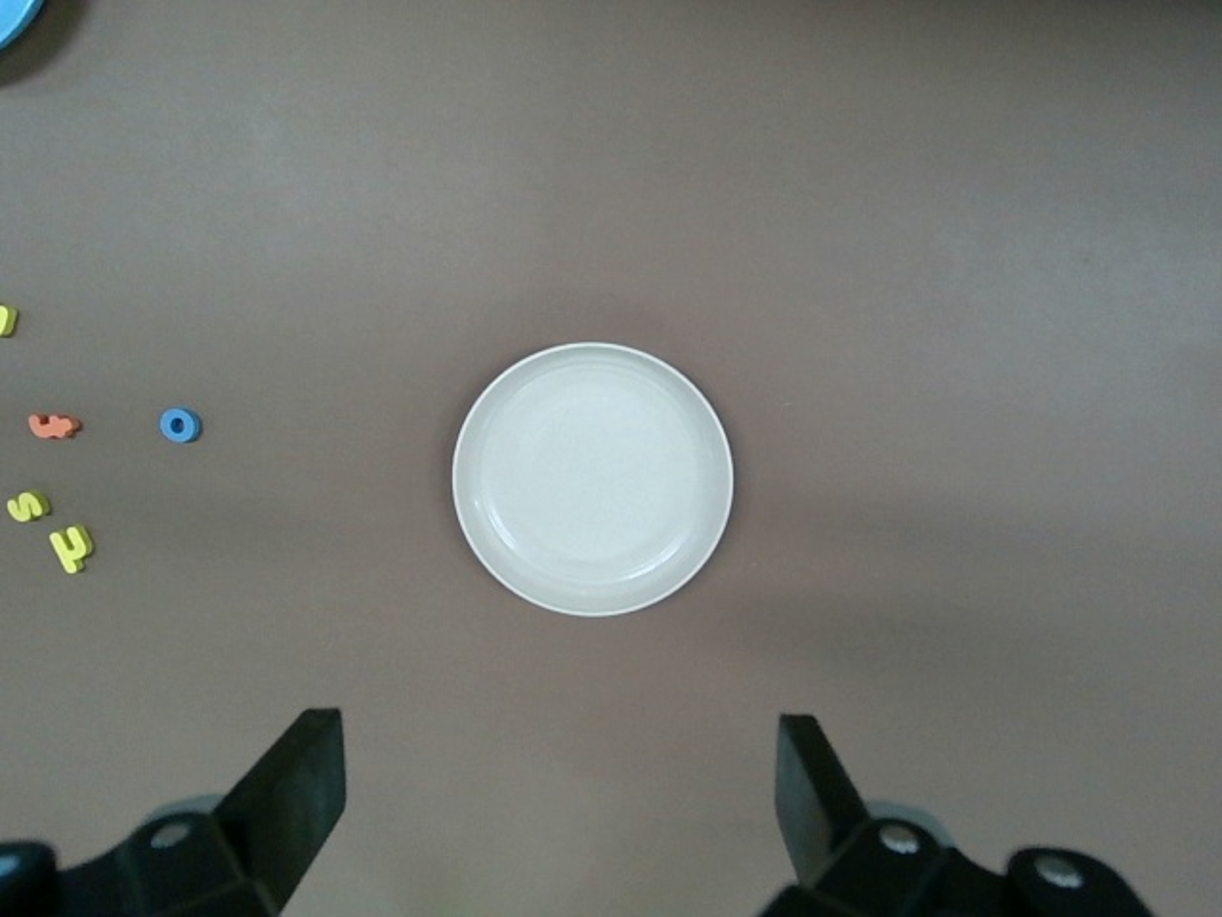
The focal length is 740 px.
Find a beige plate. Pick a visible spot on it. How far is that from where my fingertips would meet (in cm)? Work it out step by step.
Where the fingertips would meet: pixel (567, 730), depth: about 16.4 cm
Beige plate: pixel (590, 480), depth: about 54.3 cm
Forward = object depth - fingertip depth = 54.3 - 16.4 = 37.9 cm
Right of the fingertips: about -0.7 cm
Down from the fingertips: about -4.6 cm
Total distance = sqrt(forward^2 + right^2 + down^2) = sqrt(37.9^2 + (-0.7)^2 + (-4.6)^2) = 38.2 cm
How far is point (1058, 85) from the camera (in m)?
0.490
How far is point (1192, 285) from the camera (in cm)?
51.3
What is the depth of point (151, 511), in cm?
56.1
